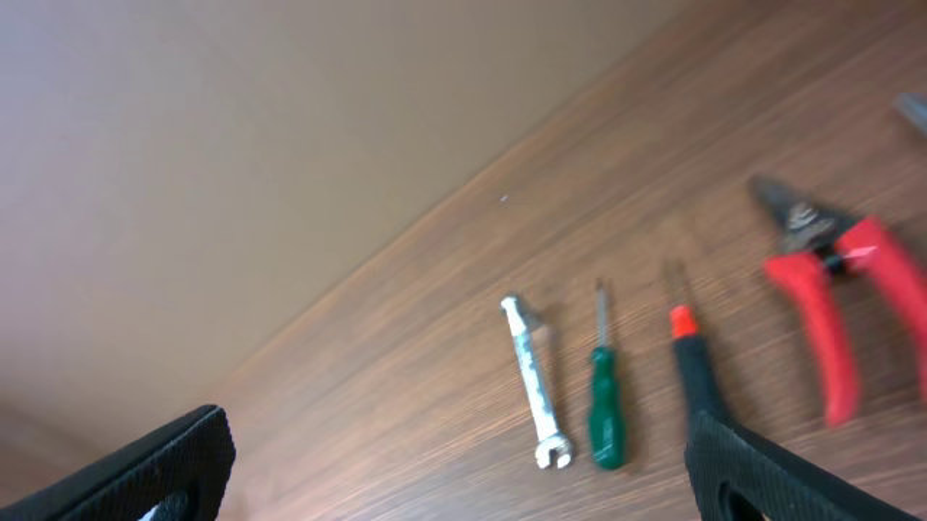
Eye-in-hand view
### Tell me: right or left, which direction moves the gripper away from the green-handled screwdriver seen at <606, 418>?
Left.

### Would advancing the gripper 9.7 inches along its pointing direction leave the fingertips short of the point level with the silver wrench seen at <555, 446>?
No.

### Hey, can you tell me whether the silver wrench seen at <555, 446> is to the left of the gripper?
No.

